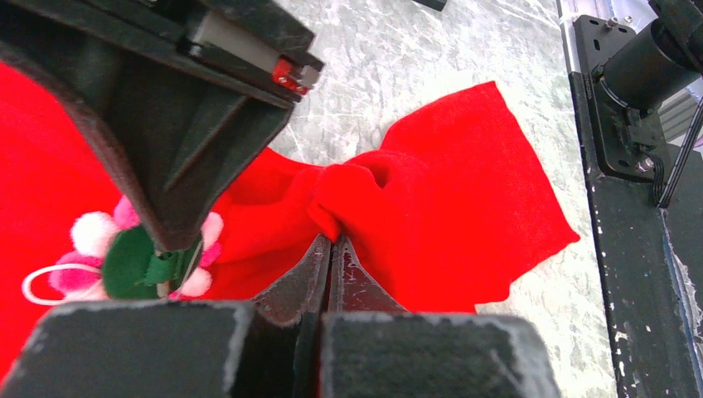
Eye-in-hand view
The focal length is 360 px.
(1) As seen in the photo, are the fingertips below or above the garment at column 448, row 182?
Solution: below
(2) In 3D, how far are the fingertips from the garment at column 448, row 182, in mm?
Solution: 155 mm
